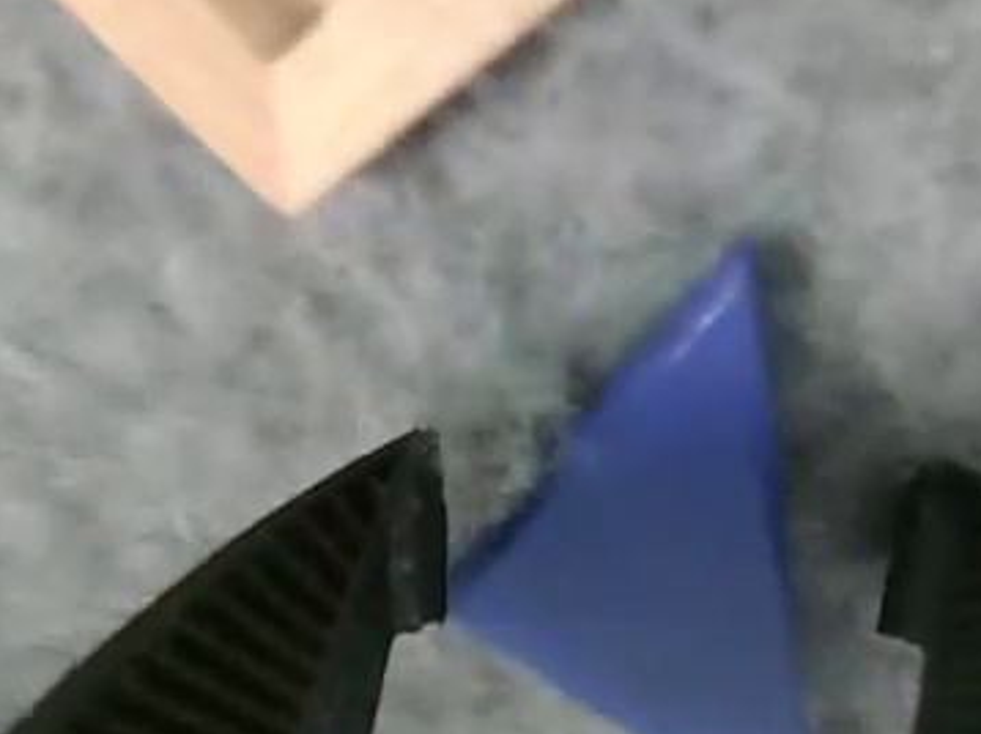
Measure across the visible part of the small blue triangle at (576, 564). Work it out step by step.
Real size ≈ 3.5 cm
Edges: (451, 577), (784, 544)
Apparent size = √((784 - 451)² + (577 - 544)²) = 335 px
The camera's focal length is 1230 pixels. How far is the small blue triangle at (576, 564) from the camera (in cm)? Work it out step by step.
Depth = focal length × real size / apparent size = 1230 × 3.5 / 335 = 12.9 cm
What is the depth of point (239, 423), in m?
0.122
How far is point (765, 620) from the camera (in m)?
0.119
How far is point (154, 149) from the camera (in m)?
0.107
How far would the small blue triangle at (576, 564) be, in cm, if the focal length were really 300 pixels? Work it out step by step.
Depth = focal length × real size / apparent size = 300 × 3.5 / 335 = 3.1 cm
